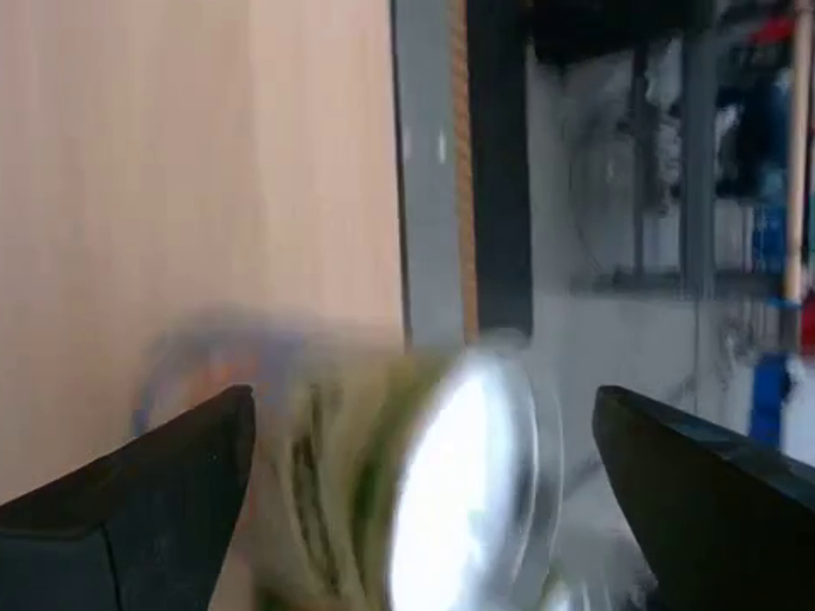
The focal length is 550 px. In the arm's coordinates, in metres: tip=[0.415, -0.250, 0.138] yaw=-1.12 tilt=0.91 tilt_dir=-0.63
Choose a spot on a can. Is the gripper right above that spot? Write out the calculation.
Can: at (403, 511)
Spot straight below the gripper: (429, 403)
Gap right in the image ≈ -0.007 m
Gap up in the image ≈ -0.019 m
Image right, in the arm's axes = (cos(yaw), sin(yaw)) = (cos(-1.12), sin(-1.12)) = (0.436, -0.900)
Image up, in the arm's axes = (-sin(yaw), cos(yaw)) = (0.900, 0.436)
Move = gap right × image right + gap up × image up = -0.007 × (0.436, -0.900) + (-0.019) × (0.900, 0.436) = (-0.020, -0.002) m
Goal = tip + move = (0.415, -0.250) + (-0.020, -0.002) = (0.395, -0.252) m
Length of the move = √((-0.020)² + (-0.002)²) = 0.02010 m
Lined up (within 0.02 m)? 0.02010 ≥ 0.02, so no
